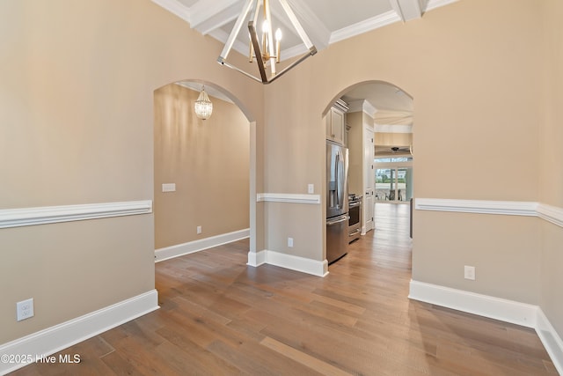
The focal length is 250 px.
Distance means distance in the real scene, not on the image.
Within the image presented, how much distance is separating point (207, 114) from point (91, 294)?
271 centimetres

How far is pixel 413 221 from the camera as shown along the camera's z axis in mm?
2566

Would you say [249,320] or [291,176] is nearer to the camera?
[249,320]

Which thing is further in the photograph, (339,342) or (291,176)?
(291,176)

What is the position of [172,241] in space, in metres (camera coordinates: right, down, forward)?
(-1.73, 0.85, 3.94)

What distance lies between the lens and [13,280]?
1646mm

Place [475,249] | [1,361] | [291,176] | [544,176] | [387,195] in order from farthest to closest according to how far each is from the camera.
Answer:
[387,195] > [291,176] > [475,249] > [544,176] > [1,361]

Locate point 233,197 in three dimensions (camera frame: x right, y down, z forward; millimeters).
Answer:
(-971, 196, 5016)

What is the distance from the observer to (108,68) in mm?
2053

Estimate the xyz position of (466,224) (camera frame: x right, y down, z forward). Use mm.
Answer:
(1727, 336, 2309)

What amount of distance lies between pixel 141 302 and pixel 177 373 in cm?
94

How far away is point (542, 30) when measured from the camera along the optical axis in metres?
2.00

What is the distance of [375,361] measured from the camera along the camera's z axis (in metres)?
1.69

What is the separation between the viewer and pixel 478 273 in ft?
7.40

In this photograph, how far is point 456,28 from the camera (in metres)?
2.33

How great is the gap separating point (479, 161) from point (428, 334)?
156cm

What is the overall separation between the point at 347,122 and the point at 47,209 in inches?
212

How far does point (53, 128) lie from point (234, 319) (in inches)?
81.0

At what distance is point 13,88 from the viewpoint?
64.1 inches

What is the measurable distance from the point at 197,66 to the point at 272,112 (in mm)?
1201

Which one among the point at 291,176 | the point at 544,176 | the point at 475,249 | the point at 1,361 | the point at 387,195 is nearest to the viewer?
the point at 1,361

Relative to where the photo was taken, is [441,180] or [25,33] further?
[441,180]

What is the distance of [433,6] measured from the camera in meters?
2.42
